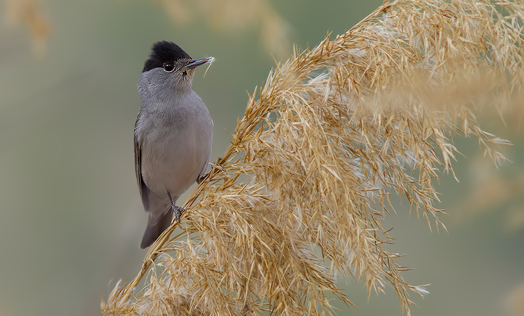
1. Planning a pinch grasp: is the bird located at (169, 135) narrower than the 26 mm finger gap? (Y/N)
N
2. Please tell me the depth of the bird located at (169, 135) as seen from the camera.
18 in, roughly.
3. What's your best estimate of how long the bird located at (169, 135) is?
That's around 5 in.
